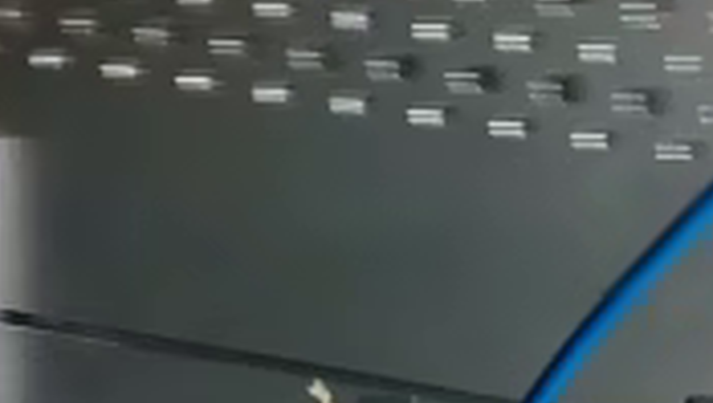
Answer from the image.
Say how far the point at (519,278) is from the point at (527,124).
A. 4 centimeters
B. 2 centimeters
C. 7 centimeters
A
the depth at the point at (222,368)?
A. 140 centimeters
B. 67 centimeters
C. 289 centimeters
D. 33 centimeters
D
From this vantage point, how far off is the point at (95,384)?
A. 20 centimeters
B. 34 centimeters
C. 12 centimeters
B
